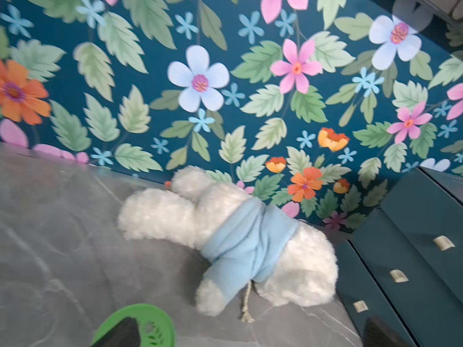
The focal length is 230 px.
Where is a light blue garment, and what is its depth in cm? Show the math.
Pixel: (244, 247)
Endpoints: (215, 283), (282, 211)
Apparent size = √((282 − 215)² + (283 − 211)²) = 98 px
True size ≈ 12.7 cm
Distance from the camera = focal length × true size ÷ apparent size = 230 × 12.7 ÷ 98 = 29.8 cm
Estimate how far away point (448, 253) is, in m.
0.29
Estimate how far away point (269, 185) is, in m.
0.49
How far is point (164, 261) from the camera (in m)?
0.33
